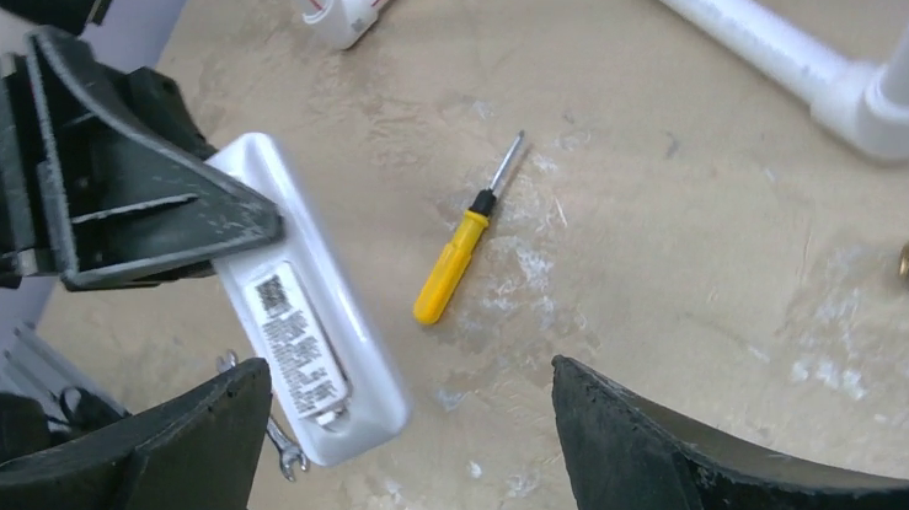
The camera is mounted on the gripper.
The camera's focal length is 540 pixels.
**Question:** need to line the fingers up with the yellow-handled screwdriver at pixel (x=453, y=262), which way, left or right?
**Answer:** right

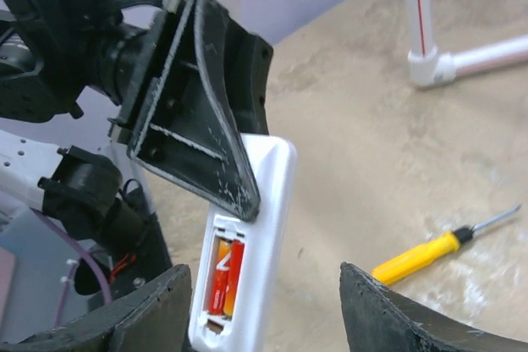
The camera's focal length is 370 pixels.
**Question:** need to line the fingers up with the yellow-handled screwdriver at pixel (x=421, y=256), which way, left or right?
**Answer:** right

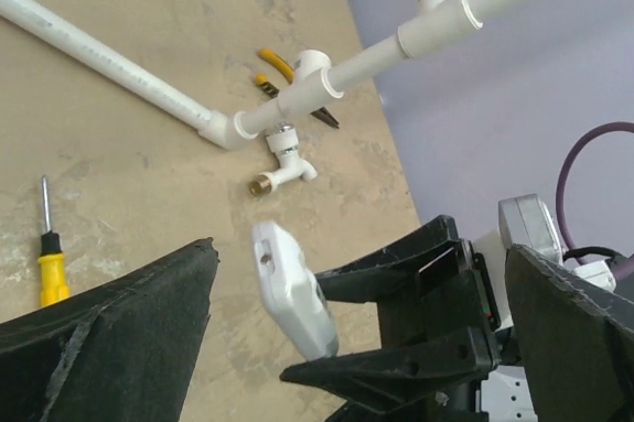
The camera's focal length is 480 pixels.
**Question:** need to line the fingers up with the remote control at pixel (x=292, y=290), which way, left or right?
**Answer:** left

